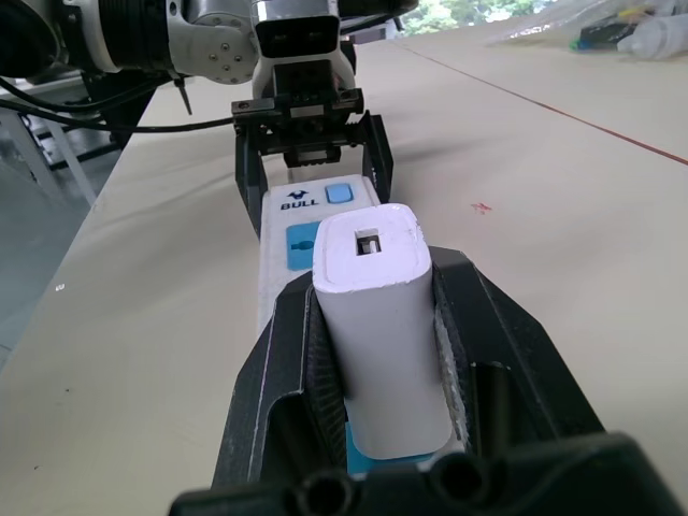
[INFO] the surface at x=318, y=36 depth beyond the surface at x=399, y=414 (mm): 136
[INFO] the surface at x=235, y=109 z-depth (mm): 233
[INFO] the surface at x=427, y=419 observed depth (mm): 88
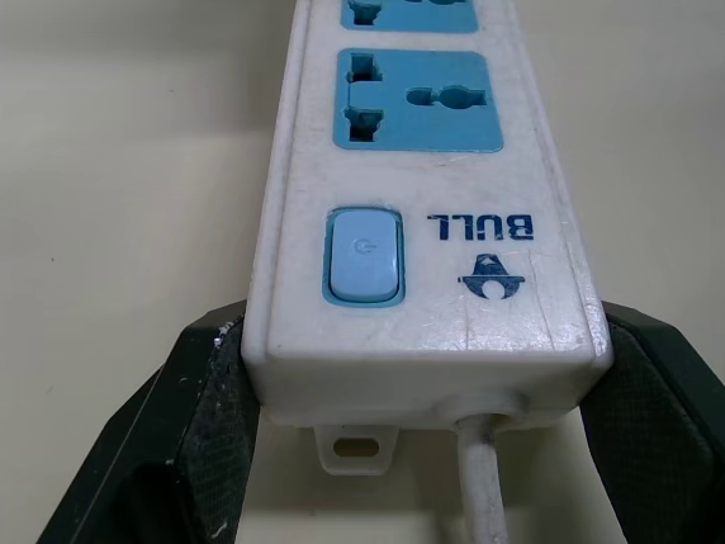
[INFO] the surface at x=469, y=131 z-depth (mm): 97
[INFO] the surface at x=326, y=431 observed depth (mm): 90
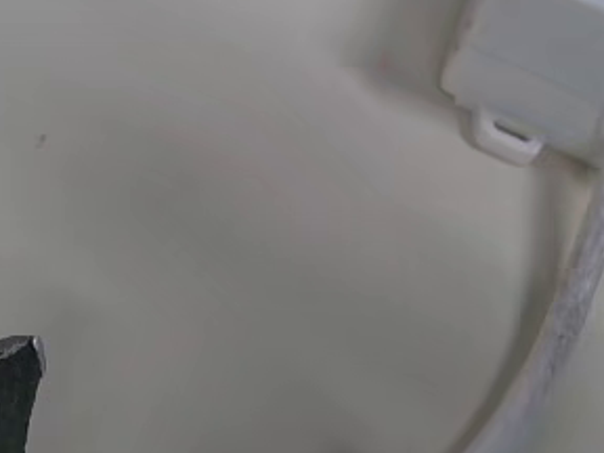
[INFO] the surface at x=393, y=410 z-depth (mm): 131
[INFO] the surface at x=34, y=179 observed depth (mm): 139
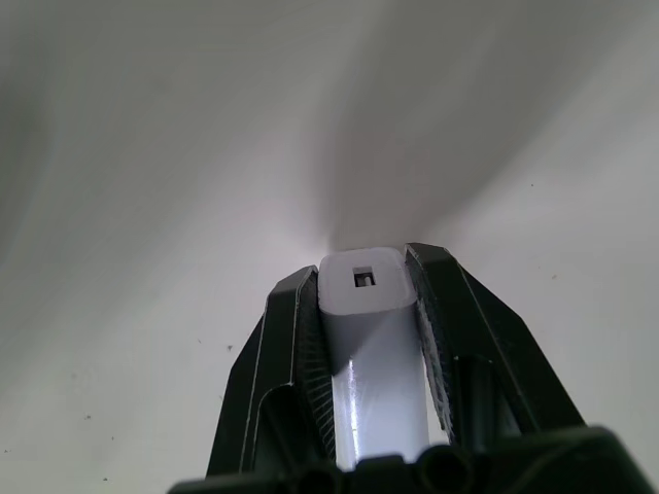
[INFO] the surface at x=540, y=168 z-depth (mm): 98
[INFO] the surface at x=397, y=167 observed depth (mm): 101
